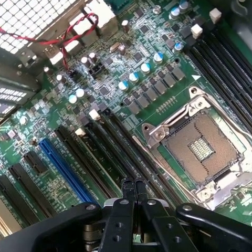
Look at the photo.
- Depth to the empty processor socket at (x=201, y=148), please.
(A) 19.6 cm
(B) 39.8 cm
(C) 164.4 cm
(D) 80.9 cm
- (A) 19.6 cm
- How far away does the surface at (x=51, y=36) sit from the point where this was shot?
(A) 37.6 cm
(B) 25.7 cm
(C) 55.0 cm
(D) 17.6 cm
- (D) 17.6 cm
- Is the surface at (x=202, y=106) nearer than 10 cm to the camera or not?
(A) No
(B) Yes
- (A) No
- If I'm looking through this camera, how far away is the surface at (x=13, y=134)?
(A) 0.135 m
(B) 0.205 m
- (B) 0.205 m
